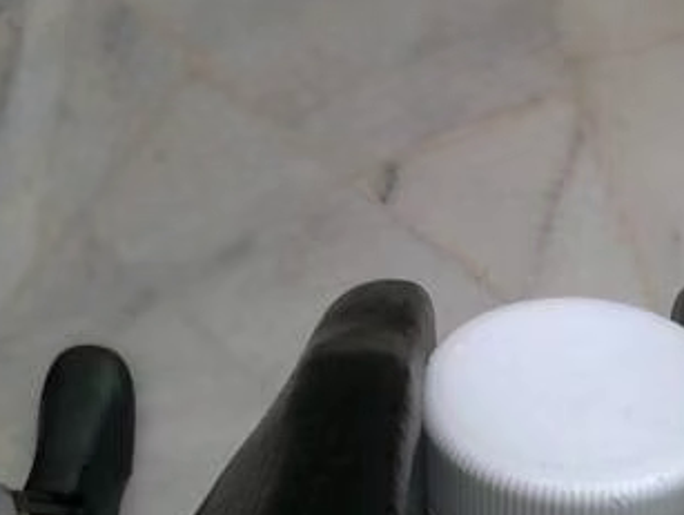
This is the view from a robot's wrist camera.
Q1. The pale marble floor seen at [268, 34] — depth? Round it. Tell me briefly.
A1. Looks like 30 inches.

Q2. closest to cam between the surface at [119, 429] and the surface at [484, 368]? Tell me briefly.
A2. The surface at [484, 368] is nearer.

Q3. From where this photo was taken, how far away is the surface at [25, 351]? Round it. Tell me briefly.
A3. Somewhere near 29 inches.

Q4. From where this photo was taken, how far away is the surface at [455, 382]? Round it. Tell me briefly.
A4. It's about 3 inches away.

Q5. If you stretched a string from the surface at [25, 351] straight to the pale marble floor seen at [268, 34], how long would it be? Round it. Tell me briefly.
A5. That's roughly 13 inches.

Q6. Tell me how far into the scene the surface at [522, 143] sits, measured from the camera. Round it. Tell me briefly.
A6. Depth: 28 inches.

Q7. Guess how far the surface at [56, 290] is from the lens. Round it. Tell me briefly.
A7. Close to 29 inches.

